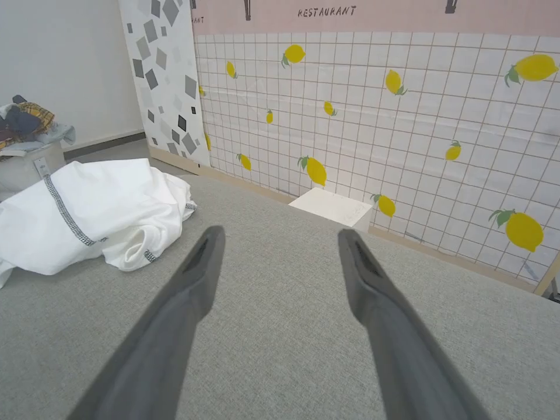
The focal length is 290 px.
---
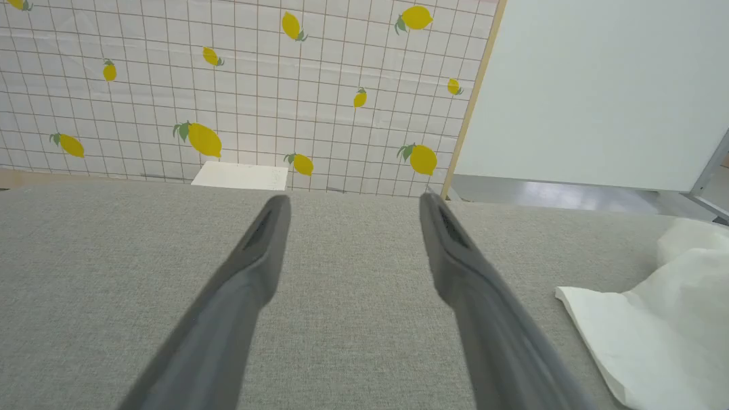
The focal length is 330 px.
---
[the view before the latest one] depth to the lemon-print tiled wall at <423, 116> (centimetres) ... 74.1
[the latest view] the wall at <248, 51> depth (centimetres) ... 73.9
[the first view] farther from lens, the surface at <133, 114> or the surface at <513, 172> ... surface at <133, 114>
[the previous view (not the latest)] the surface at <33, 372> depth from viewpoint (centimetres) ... 22.1
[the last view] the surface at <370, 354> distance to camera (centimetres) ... 22.7
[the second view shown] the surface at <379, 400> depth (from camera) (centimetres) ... 20.3
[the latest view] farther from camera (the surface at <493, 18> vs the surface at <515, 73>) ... surface at <515, 73>
